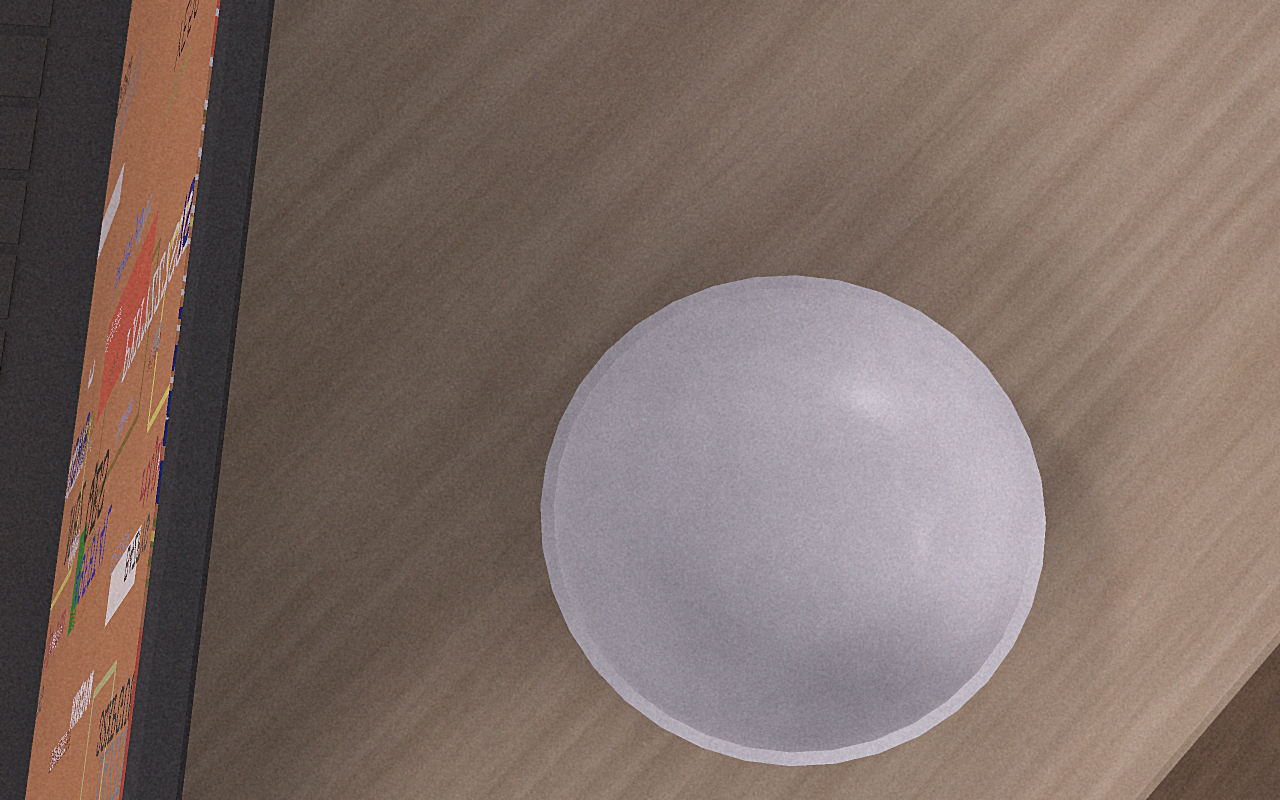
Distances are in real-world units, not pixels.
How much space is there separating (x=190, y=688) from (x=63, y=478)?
0.22 m

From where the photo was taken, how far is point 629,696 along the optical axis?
0.58 meters

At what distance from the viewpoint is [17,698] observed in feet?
1.95

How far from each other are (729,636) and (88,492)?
157mm

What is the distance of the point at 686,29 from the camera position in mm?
660

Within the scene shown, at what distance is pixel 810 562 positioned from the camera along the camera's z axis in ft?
2.02

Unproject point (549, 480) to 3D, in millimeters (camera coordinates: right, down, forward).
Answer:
(-21, 18, 590)

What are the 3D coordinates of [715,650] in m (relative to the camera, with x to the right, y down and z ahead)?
(0.018, 0.059, 0.610)

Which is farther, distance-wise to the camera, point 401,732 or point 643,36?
point 643,36

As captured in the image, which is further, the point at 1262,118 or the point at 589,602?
the point at 1262,118

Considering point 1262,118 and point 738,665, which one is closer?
point 738,665

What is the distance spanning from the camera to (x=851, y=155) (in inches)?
25.64

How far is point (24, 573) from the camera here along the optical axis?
1.977 feet

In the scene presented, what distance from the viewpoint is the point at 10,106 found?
63.6 cm

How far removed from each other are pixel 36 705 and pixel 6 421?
6.8 cm

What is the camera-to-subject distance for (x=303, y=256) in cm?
64.1

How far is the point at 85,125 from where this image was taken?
0.64 meters

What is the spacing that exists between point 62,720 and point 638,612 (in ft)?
0.48

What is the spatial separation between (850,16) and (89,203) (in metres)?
0.20

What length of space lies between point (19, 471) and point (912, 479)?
21.0 cm

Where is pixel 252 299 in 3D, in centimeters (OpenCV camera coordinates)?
(-9.5, -2.5, 63.7)
